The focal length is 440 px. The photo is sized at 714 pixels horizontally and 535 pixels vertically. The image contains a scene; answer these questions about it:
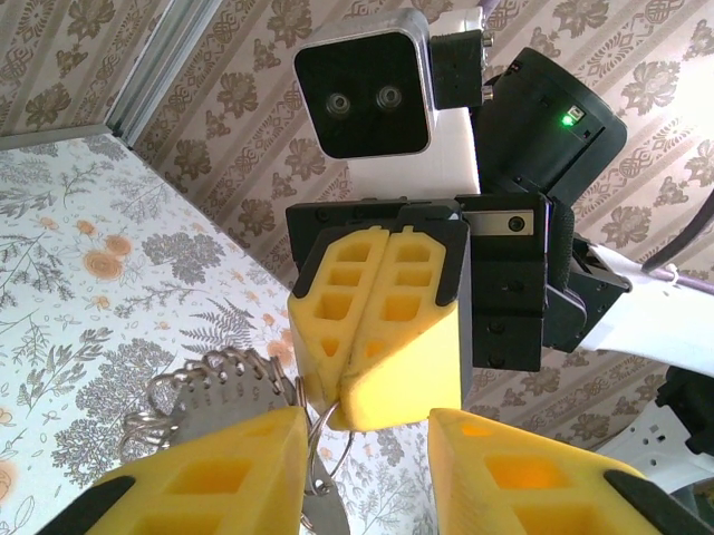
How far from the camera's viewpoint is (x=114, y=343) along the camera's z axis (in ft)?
1.40

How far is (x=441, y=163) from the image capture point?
168mm

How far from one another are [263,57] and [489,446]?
681mm

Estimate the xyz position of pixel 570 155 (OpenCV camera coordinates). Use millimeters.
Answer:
(104, -56, 213)

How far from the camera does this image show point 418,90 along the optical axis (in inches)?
5.54

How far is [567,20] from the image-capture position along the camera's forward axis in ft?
1.84

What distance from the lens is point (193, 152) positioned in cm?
71.7

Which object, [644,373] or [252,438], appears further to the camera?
[644,373]

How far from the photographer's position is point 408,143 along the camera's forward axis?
0.15 metres

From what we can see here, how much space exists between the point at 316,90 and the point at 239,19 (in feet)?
1.92

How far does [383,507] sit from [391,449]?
0.302 ft

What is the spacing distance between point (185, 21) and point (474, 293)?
65.0 cm

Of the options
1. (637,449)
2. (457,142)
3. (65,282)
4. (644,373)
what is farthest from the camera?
(644,373)

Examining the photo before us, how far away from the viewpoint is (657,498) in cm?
5.8

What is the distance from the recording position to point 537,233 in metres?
0.16

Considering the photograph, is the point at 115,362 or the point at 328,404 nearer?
the point at 328,404

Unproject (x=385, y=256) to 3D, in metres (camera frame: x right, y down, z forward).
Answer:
(0.008, -0.004, 0.138)

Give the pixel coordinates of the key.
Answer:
(325, 511)
